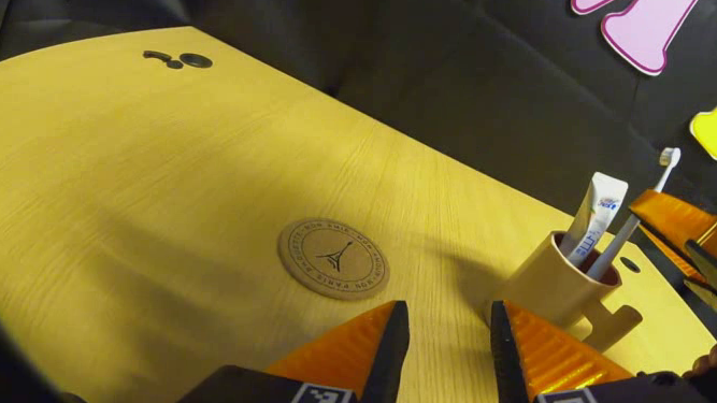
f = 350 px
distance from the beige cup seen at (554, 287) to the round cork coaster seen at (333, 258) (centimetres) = 17.5
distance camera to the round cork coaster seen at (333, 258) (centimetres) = 26.9
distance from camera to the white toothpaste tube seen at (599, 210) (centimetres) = 22.5
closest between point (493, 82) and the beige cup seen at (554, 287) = beige cup seen at (554, 287)
